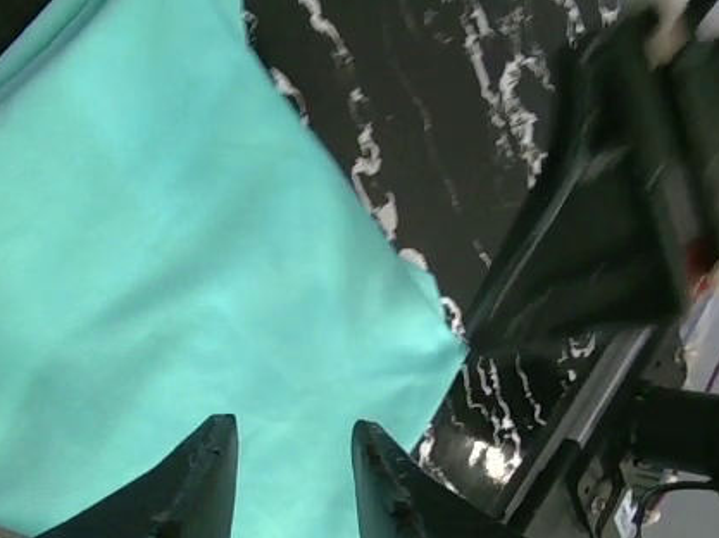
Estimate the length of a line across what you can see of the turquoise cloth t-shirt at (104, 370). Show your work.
Real size ~ 19.1 cm
Edge pixels: (14, 529), (270, 81)
Size in the image = sqrt((270 - 14)**2 + (529 - 81)**2) = 516 px
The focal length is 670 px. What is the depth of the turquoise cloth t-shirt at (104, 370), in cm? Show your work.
Distance = focal length * real size / size in the image = 670 * 19.1 / 516 = 24.8 cm
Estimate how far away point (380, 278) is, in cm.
32.6
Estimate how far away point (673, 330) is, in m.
0.569
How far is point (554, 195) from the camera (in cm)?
22.6
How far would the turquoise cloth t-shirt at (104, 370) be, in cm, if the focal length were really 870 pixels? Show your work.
Distance = focal length * real size / size in the image = 870 * 19.1 / 516 = 32.2 cm
